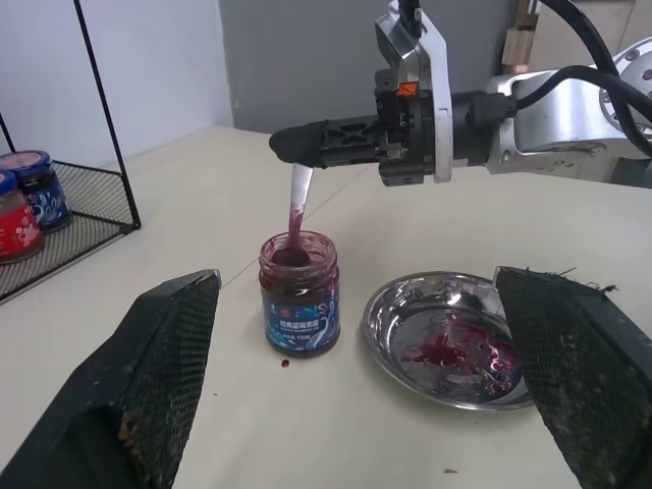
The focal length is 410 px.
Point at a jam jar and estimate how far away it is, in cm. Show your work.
Location: (35, 173)
Endpoints: (18, 152), (65, 224)
Span in the image = √((65 − 18)² + (224 − 152)²) = 86 px
Actual span ≈ 9.5 cm
Distance from the camera = focal length × actual span ÷ span in the image = 410 × 9.5 ÷ 86 = 45.3 cm
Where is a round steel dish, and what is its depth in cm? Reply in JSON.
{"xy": [435, 330], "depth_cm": 31.2}
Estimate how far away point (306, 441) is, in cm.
24.1
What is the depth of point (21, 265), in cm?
41.0
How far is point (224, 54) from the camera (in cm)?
86.9
